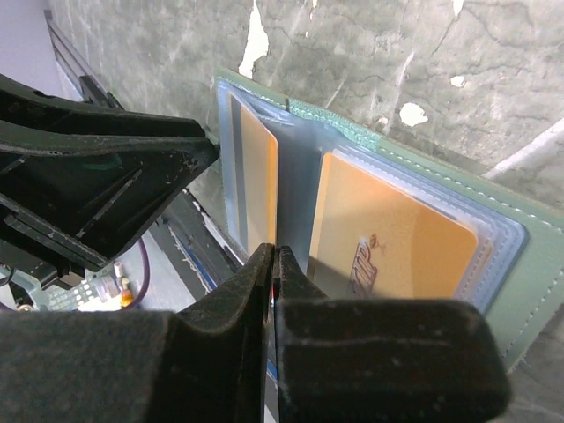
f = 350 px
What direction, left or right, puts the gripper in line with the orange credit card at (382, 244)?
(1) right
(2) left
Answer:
1
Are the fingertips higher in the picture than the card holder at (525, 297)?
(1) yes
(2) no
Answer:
1
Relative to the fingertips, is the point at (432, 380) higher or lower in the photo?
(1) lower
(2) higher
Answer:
1
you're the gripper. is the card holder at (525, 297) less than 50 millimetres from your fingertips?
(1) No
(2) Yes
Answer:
1
